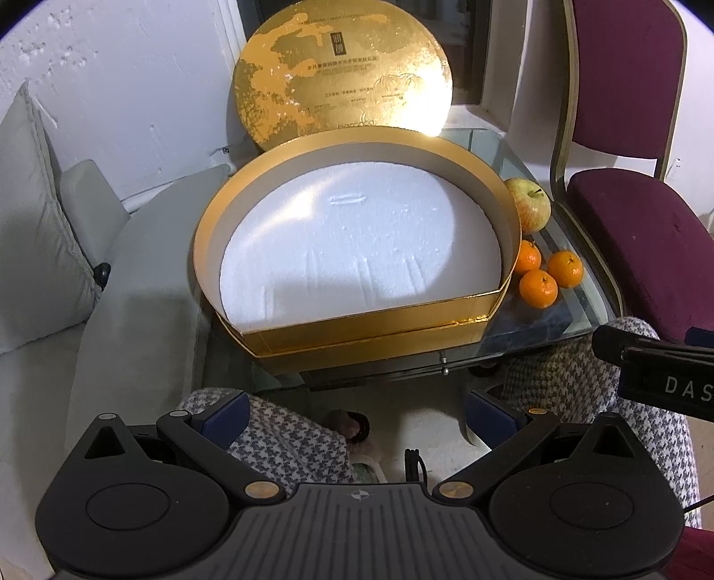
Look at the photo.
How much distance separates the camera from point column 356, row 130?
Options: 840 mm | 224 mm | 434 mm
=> 434 mm
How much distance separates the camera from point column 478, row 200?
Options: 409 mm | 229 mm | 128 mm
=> 409 mm
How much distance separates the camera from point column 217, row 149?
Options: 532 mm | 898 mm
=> 532 mm
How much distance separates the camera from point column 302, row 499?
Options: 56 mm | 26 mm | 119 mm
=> 56 mm
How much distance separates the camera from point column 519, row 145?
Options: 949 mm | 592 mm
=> 592 mm
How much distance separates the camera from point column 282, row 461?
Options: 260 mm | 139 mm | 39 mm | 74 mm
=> 260 mm
